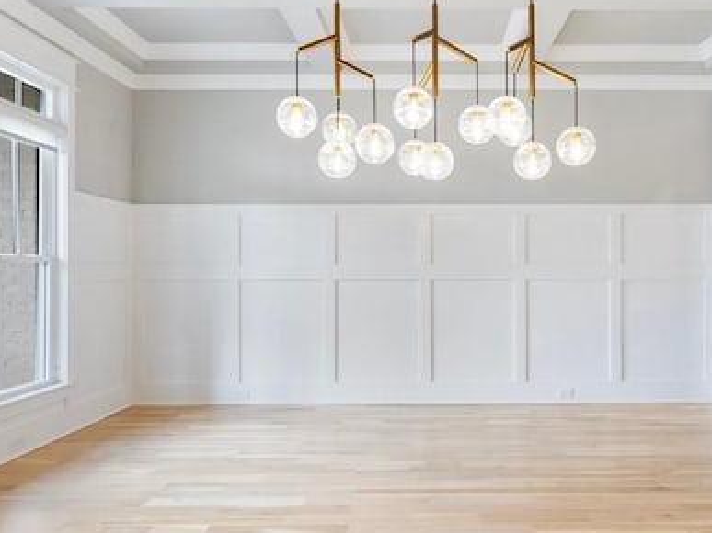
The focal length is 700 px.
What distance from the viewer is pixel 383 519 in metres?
3.22

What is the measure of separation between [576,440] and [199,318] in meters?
3.33

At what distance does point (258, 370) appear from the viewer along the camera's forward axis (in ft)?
20.2

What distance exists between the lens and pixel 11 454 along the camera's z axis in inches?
178

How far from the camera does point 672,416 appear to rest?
17.2 feet

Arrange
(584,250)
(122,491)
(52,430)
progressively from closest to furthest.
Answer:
(122,491)
(52,430)
(584,250)

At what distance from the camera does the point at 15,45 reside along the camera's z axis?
4528 mm

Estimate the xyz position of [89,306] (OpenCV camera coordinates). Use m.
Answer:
(-1.99, 0.30, 5.53)

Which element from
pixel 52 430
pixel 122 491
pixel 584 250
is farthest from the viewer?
pixel 584 250

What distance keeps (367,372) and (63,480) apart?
2663mm

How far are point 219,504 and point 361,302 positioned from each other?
2772mm

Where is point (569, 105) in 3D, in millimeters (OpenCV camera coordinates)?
(1876, -1412, 5954)

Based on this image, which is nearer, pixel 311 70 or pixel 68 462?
pixel 68 462

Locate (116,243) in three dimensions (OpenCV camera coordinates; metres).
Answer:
(-1.94, -0.19, 6.00)

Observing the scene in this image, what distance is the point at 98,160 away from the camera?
5.70 metres

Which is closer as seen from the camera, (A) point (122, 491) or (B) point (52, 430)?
(A) point (122, 491)

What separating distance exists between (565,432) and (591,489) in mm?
1294

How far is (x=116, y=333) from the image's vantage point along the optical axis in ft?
19.7

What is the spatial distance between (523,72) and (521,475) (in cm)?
340

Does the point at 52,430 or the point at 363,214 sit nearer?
the point at 52,430

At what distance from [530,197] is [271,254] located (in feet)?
7.57

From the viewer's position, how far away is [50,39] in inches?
195

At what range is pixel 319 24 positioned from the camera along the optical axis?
16.1 ft
